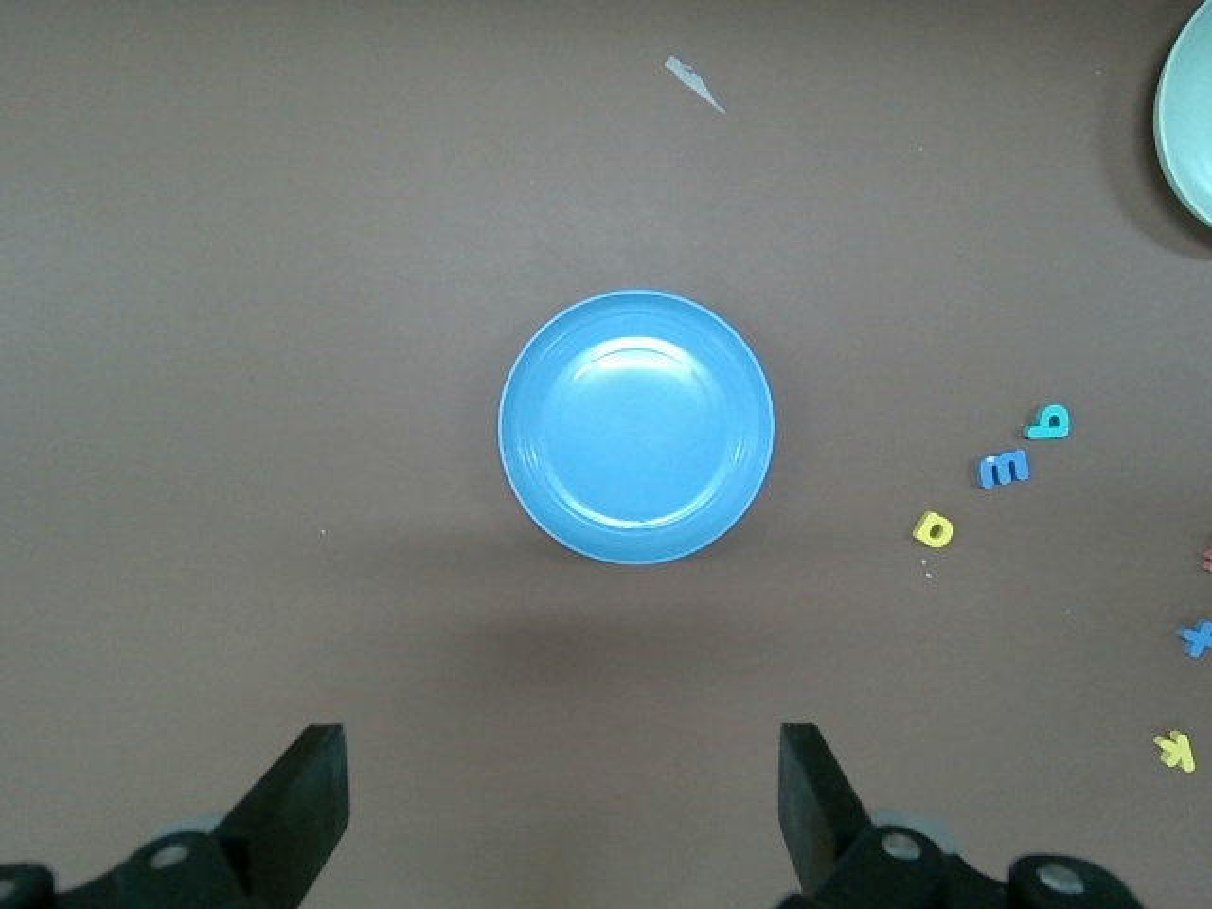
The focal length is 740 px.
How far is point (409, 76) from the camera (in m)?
0.520
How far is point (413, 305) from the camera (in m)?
0.538
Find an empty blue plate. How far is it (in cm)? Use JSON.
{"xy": [637, 428], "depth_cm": 54.5}
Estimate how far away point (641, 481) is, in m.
0.549
